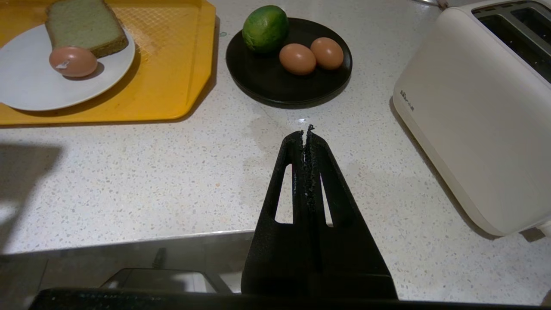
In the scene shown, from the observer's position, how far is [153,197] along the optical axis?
1.099 ft

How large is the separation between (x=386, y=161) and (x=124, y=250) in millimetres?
345

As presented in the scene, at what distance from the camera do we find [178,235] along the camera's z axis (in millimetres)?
315

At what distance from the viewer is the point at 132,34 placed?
1.567 feet

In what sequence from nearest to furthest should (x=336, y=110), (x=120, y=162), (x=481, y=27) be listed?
(x=481, y=27), (x=120, y=162), (x=336, y=110)

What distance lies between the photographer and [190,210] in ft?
1.083

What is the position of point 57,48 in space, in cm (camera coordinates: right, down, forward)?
(-31.0, -15.5, 38.8)

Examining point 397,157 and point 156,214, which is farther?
point 397,157

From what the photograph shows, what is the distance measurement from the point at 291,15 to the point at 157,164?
37.5 cm

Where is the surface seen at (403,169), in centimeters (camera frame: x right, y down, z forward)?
(17.1, 1.6, 37.4)

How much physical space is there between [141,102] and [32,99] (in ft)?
0.465

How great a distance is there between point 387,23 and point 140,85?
0.459 m

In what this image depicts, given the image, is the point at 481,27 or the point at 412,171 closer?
the point at 481,27

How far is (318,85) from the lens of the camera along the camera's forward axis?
1.404 feet

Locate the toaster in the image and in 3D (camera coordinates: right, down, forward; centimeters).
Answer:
(469, 116), at (20.3, -4.3, 29.0)

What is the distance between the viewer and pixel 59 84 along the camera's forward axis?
404mm

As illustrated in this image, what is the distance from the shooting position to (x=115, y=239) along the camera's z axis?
1.012 ft

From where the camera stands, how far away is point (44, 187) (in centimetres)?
33.5
